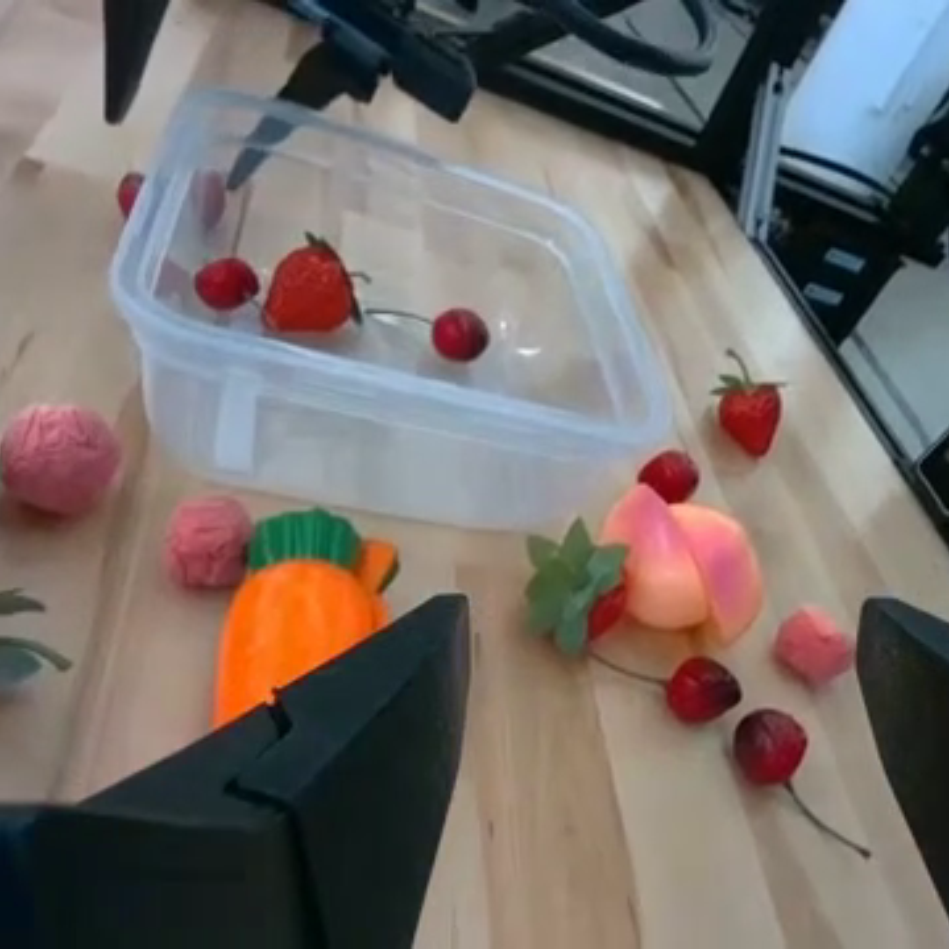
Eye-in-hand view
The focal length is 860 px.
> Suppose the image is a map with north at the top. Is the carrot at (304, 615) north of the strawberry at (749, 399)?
no
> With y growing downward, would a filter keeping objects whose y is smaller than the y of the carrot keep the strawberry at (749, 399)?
yes
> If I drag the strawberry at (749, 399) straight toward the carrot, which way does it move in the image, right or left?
left
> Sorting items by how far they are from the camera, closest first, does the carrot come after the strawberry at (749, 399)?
no
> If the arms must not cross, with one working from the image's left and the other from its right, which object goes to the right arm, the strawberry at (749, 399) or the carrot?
the strawberry
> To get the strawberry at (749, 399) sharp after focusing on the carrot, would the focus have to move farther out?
yes
